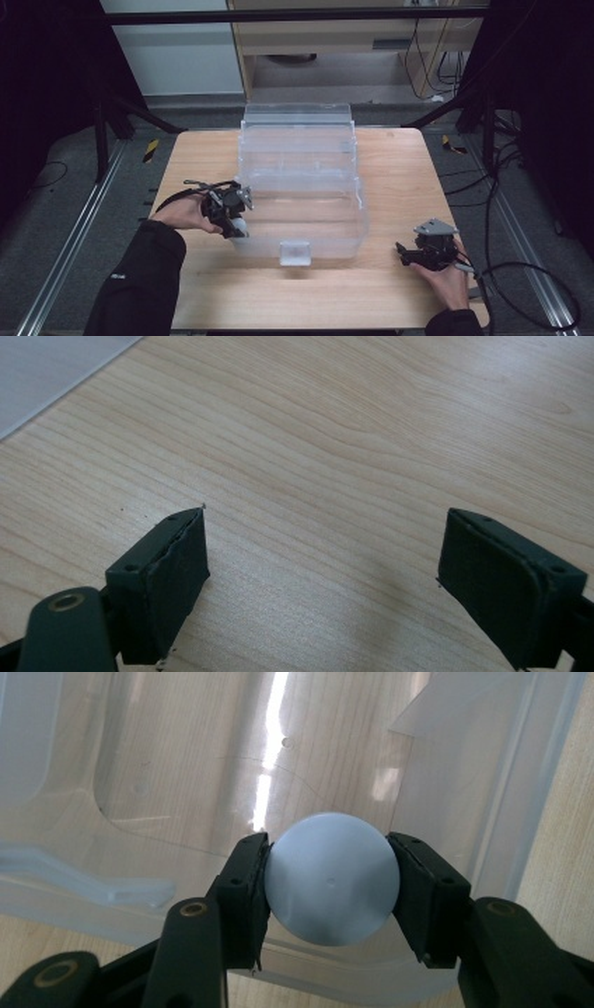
What is the distance between the camera and the spot at pixel <42, 944> in millimeters? Reply in plain English.

Its depth is about 190 mm.

Range to the light blue ball at <332, 878> in millimeters? Reply in plain English.

Roughly 80 mm from the viewpoint.

Depth estimate for the spot at pixel <149, 719>, please. [millimeters] Reply in plain English.

That's 174 mm.

Estimate the distance from the camera to the spot at pixel <326, 739>. [millimeters] Reply in plain English.

I'd estimate 171 mm.

Is the spot at pixel <357, 766> less than 400 mm from the camera?

yes

The spot at pixel <382, 825> — depth in millimeters? Reply in plain English.

Looks like 175 mm.

Report the depth value at the spot at pixel <498, 866>. [millimeters] Reply in plain English.

Approximately 173 mm.

What distance is the spot at pixel <172, 742> from the camera at in millimeters? Reply in plain English.

Maybe 174 mm.

